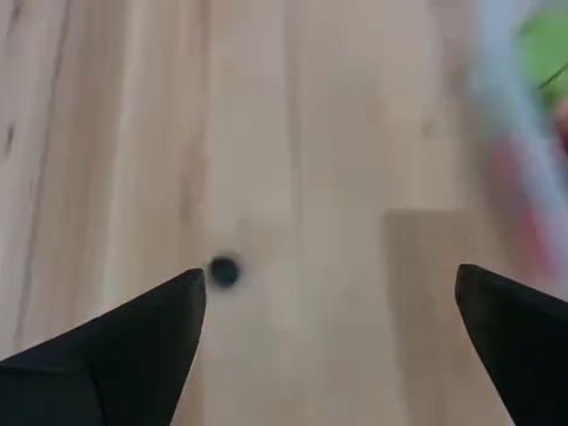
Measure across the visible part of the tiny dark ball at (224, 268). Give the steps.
True size ~ 1.4 cm
Opposite edges: (224, 257), (224, 288)
Apparent size = 288 - 257 = 31 px
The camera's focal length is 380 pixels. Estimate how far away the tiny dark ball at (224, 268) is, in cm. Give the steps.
Distance from the camera = focal length * true size / apparent size = 380 * 1.4 / 31 = 17.2 cm
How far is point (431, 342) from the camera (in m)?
0.180
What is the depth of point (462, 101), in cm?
22.5
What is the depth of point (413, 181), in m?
0.205
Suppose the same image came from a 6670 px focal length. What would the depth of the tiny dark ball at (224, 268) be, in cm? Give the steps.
Distance from the camera = focal length * true size / apparent size = 6670 * 1.4 / 31 = 301.2 cm
